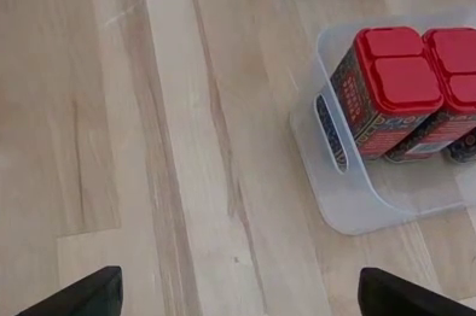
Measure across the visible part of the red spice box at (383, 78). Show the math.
Real size ≈ 7.6 cm
Edge pixels: (363, 29), (406, 135)
Size in pixels = sqrt((406 - 363)^2 + (135 - 29)^2) = 114 px
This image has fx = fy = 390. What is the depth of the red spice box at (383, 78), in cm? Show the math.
Depth = focal length * real size / size in pixels = 390 * 7.6 / 114 = 26.0 cm
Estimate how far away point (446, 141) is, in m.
0.29
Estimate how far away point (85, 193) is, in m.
0.29
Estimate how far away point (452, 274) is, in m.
0.30
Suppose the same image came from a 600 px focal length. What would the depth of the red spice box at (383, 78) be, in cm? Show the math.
Depth = focal length * real size / size in pixels = 600 * 7.6 / 114 = 40.0 cm
